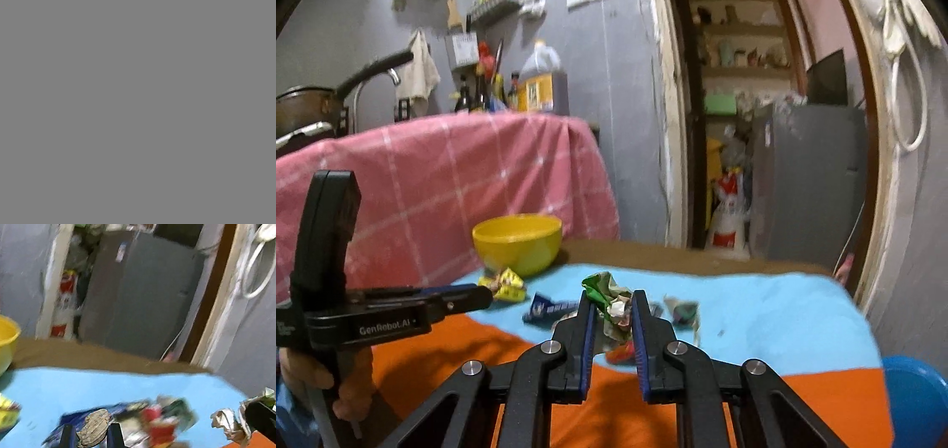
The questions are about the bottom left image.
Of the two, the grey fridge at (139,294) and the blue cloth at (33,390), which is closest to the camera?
Should be the blue cloth.

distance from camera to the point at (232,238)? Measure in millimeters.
Depth: 915mm.

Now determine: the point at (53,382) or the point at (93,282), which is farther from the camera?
The point at (93,282).

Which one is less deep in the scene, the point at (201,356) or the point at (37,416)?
The point at (37,416) is closer to the camera.

